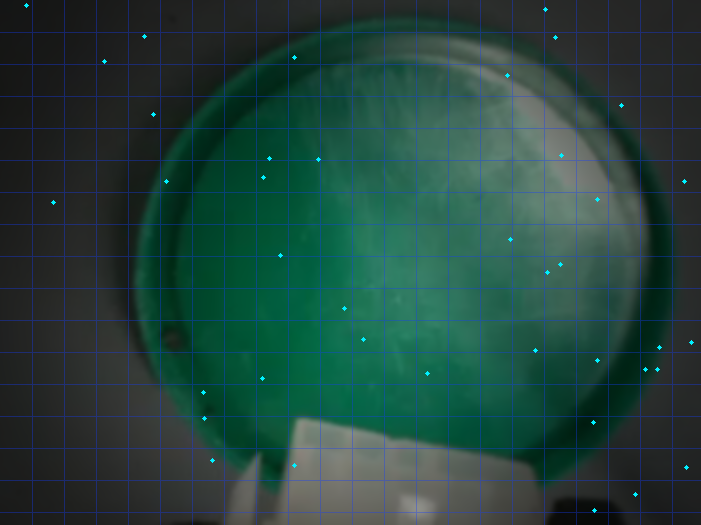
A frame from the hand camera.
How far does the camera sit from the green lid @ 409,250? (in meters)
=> Approximately 0.214 metres.
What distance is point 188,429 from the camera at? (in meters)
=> Depth: 0.228 metres.
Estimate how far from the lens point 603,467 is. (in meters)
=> Roughly 0.233 metres.
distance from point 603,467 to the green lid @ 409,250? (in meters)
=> It's about 0.055 metres.
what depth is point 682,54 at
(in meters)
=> Close to 0.209 metres.
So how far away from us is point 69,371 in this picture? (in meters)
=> The camera is 0.223 metres from point 69,371.
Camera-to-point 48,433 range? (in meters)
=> Depth: 0.227 metres.
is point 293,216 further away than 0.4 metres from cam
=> no
